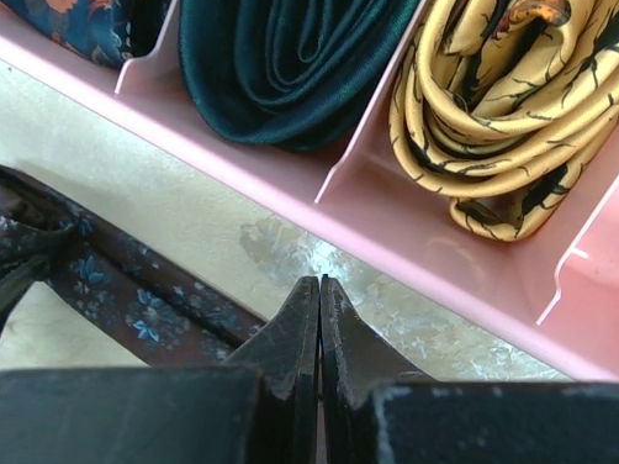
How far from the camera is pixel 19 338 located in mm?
260

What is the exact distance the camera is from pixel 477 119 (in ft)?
0.343

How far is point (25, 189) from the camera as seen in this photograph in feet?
0.732

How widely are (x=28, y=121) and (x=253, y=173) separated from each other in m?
0.166

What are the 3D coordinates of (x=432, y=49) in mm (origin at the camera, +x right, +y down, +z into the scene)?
(28, -41, 108)

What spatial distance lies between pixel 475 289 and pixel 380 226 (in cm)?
2.7

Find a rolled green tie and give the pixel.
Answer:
(278, 36)

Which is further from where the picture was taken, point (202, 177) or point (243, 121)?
point (202, 177)

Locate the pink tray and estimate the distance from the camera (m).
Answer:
(439, 246), 0.129 m

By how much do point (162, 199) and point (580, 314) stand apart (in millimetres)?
170

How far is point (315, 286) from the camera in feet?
0.461

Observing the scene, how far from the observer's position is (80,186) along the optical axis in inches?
8.98

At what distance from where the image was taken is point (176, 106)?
132 millimetres

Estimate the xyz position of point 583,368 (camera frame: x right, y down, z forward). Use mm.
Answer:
(60, 30, 104)

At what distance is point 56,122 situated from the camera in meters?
0.224

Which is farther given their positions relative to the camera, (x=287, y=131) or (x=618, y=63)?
(x=287, y=131)

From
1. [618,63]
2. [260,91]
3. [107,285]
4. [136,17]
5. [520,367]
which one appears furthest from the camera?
[107,285]

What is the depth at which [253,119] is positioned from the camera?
0.441 ft

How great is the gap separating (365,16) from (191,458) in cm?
12.3

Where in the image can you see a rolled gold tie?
(537, 61)
